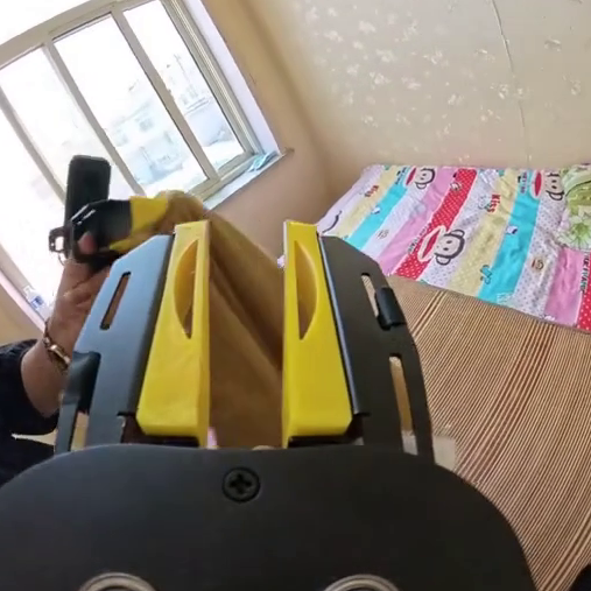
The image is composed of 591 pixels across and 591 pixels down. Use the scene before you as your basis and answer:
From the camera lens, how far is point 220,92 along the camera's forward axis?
177.9 centimetres

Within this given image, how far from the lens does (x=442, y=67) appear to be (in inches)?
45.09

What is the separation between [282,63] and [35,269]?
76.09 inches

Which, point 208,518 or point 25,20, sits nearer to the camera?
point 208,518

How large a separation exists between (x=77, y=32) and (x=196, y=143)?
3.318 ft

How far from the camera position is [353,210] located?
161.1 cm

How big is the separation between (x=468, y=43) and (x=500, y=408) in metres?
1.310

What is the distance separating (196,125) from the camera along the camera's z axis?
180.2cm

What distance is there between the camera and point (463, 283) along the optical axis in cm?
101.6

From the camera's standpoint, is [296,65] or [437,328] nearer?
[437,328]

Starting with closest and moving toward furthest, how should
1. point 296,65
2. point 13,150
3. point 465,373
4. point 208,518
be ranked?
point 208,518
point 465,373
point 13,150
point 296,65

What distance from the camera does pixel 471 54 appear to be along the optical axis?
40.05 inches

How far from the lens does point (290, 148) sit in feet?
6.344

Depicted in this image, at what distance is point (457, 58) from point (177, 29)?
1657mm

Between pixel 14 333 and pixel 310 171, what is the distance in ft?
6.565

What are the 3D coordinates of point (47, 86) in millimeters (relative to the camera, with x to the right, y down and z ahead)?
(-1310, -1071, 1164)

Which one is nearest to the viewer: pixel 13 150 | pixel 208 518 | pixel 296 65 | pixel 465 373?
pixel 208 518

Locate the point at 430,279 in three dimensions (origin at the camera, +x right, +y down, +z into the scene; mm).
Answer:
(467, -43, 1095)

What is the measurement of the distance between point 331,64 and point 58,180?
5.395 ft

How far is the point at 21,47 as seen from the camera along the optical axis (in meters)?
0.963

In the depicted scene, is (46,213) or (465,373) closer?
(465,373)

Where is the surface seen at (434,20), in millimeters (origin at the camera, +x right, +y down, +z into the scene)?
(641, -1091, 998)

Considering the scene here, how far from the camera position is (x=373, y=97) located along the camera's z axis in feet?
4.939
